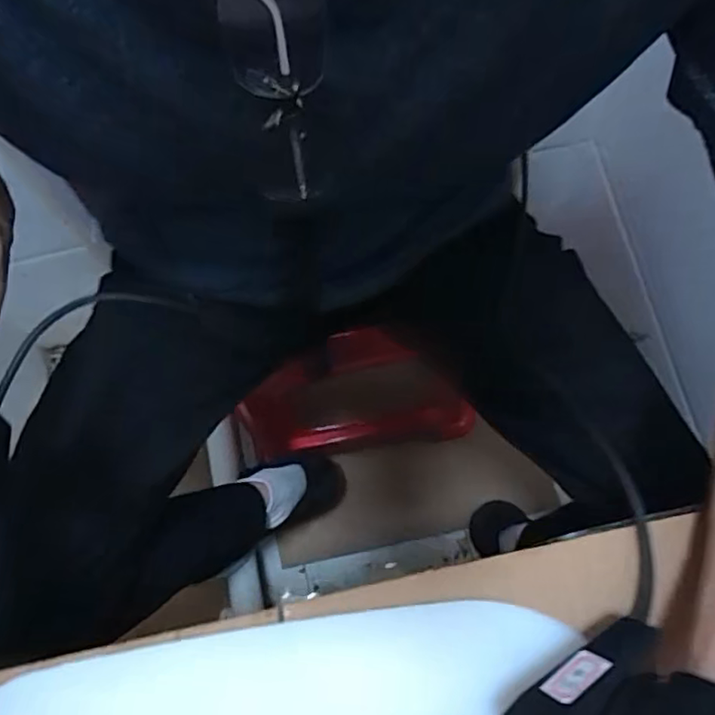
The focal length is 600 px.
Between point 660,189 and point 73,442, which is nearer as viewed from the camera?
point 73,442

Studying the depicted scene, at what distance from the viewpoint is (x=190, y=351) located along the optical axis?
0.540 metres

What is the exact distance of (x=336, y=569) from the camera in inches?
39.78

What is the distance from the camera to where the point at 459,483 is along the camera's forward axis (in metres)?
1.027

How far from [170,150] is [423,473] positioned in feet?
2.658

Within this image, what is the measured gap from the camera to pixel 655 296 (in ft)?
2.791

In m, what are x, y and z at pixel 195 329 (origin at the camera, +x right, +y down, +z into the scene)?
(-0.144, -0.019, 0.541)

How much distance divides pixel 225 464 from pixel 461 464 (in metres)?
0.416

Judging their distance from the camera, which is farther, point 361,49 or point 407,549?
point 407,549

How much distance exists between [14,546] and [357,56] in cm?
44.2

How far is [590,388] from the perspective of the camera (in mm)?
547

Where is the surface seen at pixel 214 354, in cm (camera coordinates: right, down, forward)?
(-12.9, 0.3, 54.4)

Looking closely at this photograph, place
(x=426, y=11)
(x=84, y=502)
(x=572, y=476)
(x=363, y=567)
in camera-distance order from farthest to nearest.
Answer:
(x=363, y=567)
(x=572, y=476)
(x=84, y=502)
(x=426, y=11)

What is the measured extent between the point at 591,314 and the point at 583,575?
33.5 centimetres

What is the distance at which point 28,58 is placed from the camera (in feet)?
0.875

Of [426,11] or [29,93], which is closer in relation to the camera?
[426,11]

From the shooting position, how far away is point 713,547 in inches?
9.42

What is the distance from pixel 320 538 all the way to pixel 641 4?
93.4 centimetres

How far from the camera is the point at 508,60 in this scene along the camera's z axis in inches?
10.68

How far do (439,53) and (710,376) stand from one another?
638 mm

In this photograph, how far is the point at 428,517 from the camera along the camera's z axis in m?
1.024

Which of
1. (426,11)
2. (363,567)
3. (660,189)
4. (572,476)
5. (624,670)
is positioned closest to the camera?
(624,670)

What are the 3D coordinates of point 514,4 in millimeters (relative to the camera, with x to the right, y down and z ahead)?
(60, -131, 248)
